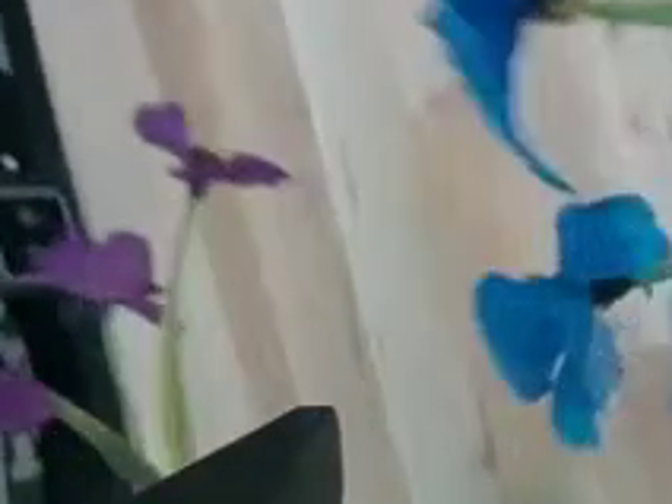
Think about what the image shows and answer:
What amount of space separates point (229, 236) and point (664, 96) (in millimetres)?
216

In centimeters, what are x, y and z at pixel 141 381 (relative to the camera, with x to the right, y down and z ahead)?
(-9.1, 6.4, 54.0)

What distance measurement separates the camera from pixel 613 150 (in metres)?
0.407

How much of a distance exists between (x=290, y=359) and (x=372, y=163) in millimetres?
100

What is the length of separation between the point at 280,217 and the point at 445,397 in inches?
4.50

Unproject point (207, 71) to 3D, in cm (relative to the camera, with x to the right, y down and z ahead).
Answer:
(-5.6, -8.4, 51.1)

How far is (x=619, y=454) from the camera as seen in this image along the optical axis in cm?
41.1

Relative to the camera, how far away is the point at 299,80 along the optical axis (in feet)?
1.589

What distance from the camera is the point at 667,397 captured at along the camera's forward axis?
39.9 cm

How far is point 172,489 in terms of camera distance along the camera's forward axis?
0.291 ft

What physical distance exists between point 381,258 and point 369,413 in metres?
0.071

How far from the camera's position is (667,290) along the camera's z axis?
1.299 feet

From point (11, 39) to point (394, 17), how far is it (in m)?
0.218

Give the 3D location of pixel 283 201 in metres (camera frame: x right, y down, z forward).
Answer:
(-0.021, -0.023, 0.492)

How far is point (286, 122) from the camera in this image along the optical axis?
48.9 centimetres

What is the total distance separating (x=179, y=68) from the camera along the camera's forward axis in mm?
520

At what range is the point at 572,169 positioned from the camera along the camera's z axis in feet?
1.368
